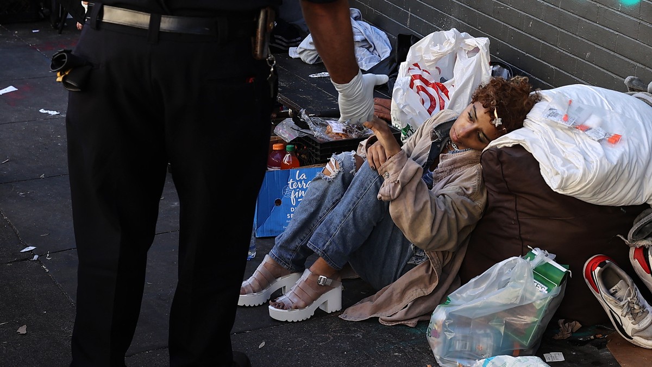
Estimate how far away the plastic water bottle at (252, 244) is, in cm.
396.7
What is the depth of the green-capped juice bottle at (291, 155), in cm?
451.2
